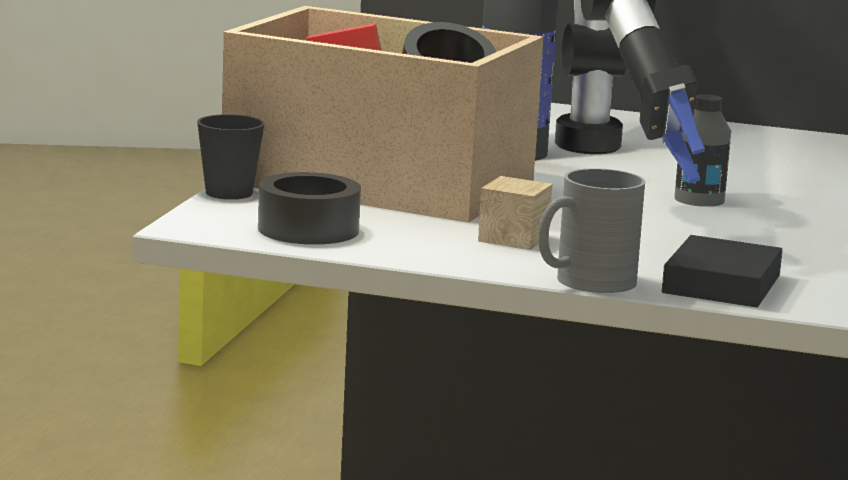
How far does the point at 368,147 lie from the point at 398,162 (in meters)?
0.04

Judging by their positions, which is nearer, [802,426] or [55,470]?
[802,426]

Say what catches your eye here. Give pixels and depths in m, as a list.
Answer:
- cube (512, 212): 2.140 m
- bottle (708, 160): 2.327 m

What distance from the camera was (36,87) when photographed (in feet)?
16.34

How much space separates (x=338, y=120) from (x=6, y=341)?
158.5 cm

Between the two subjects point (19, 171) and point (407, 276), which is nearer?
point (407, 276)

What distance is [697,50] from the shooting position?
2.74 meters

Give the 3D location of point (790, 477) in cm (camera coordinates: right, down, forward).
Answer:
(50.2, 32.5, 286.3)

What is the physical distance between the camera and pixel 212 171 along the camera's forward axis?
7.420ft

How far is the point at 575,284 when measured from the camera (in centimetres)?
202.3

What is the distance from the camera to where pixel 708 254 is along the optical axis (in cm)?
205.6

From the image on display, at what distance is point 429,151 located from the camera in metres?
2.23

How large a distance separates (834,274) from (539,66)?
44.2 cm

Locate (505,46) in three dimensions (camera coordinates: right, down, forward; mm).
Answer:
(92, -219, 2368)

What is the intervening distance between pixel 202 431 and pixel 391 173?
117.8 centimetres

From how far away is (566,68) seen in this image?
2551 mm

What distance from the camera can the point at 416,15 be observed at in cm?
283.2
